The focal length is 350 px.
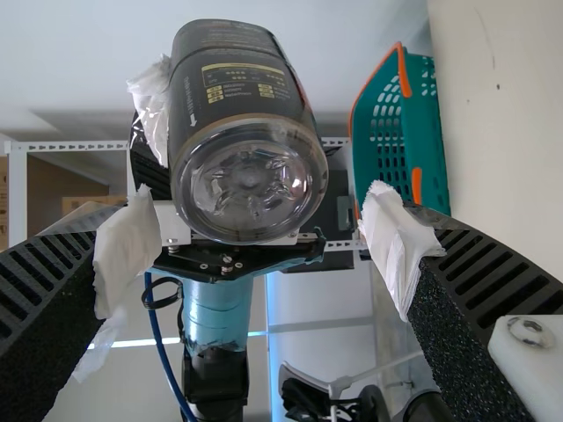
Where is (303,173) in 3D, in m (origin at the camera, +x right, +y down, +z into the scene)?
(0.008, -0.014, 0.133)

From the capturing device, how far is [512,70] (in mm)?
431

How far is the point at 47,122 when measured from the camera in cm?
115.8

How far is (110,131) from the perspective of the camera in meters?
1.28

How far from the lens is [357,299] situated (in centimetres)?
256.3

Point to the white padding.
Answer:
[397, 245]

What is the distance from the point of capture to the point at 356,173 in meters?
0.81

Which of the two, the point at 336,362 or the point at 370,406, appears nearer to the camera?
the point at 370,406

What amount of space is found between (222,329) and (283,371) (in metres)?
1.71

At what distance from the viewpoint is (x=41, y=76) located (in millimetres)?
868

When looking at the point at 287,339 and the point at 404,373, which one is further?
the point at 287,339

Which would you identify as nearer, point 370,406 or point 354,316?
point 370,406

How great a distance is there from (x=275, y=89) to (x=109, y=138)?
4.667 feet

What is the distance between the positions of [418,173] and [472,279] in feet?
1.69

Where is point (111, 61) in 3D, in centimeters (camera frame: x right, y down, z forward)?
(-41.1, -35.8, 82.2)

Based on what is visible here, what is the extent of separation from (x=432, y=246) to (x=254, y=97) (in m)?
0.08

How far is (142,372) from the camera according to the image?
2224 millimetres

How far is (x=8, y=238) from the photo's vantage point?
1.09 meters
